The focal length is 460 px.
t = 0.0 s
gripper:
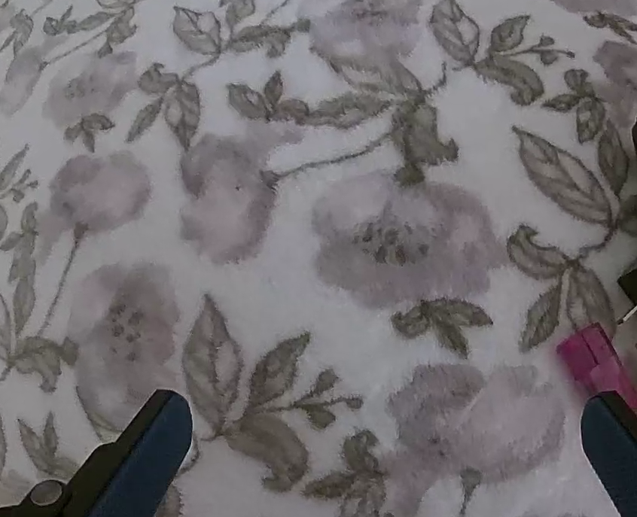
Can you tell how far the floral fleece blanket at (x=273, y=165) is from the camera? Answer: roughly 20.2 cm
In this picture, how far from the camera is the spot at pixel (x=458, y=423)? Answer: roughly 15.7 cm
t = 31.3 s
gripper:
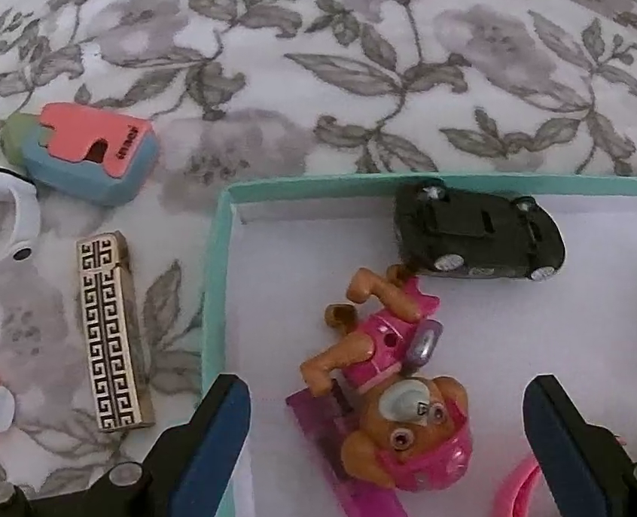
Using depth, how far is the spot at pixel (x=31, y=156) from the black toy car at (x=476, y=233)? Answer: roughly 20.7 cm
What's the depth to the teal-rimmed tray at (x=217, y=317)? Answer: roughly 16.0 cm
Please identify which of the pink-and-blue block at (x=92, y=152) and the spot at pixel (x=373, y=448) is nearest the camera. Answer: the spot at pixel (x=373, y=448)
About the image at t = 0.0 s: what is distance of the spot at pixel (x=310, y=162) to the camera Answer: roughly 19.9 cm
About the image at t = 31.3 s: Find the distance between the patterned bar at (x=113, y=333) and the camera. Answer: roughly 16.8 cm
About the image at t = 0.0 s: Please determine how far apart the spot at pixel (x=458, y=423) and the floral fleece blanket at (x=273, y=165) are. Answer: roughly 13.2 cm
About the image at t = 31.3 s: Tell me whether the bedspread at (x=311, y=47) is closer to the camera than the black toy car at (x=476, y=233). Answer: no
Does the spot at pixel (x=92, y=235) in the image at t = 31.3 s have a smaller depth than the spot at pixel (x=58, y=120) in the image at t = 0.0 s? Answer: yes
